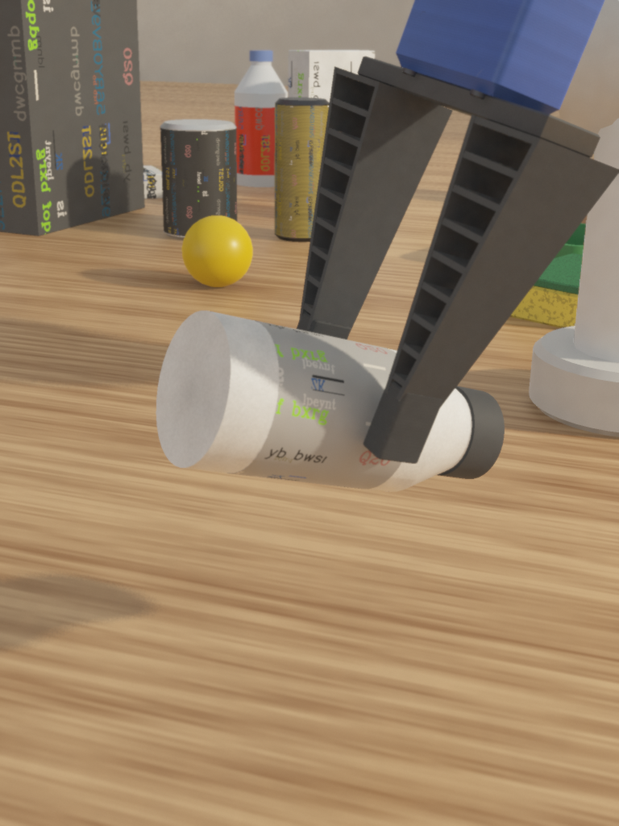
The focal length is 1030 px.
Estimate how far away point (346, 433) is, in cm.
29.2
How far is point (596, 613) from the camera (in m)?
0.377
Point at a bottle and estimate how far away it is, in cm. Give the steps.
Location: (257, 121)
Edge pixels: (261, 50), (261, 186)
Span in the image = 186 - 50 = 136 px
Actual span ≈ 17.0 cm
Depth = focal length × actual span / span in the image = 1030 × 17.0 / 136 = 128.8 cm
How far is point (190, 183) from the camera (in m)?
0.991
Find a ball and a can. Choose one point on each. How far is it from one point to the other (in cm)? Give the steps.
Ball: pixel (217, 251), depth ≈ 80.3 cm
Can: pixel (197, 173), depth ≈ 98.7 cm
Gap in the image plane ≈ 10.9 cm
Depth gap = 98.7 - 80.3 = 18.4 cm
Distance = √(gap in the image plane² + depth gap²) = √(10.9² + 18.4²) = 21.4 cm
